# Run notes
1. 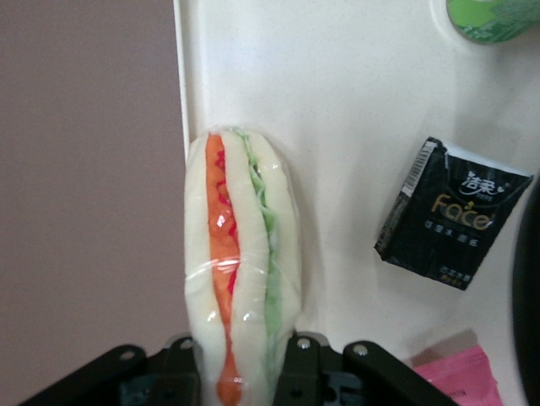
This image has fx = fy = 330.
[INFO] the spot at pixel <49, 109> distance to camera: 0.209m
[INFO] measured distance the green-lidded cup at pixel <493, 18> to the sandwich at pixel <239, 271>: 0.160m
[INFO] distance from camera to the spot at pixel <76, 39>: 0.197m
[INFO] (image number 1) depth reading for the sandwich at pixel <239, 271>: 0.122m
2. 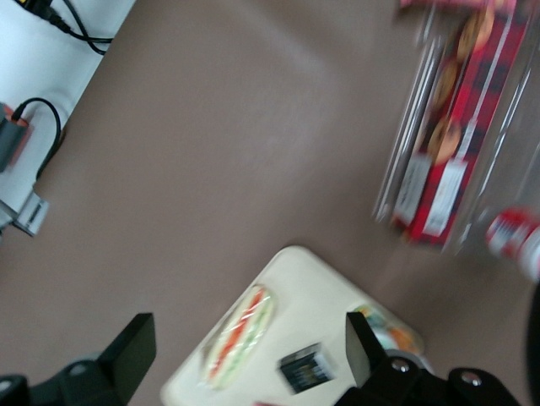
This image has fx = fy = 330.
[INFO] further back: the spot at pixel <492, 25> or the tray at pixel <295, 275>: the tray at pixel <295, 275>
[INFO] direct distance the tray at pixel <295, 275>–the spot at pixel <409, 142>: 0.250m
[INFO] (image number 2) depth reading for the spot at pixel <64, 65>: 0.481m
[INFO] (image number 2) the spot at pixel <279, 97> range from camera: 0.453m
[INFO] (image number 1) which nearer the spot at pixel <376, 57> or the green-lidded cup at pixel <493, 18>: the green-lidded cup at pixel <493, 18>
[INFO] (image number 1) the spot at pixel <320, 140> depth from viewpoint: 0.195m
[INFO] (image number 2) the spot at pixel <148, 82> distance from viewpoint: 0.475m
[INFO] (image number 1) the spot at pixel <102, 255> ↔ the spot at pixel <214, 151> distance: 0.136m
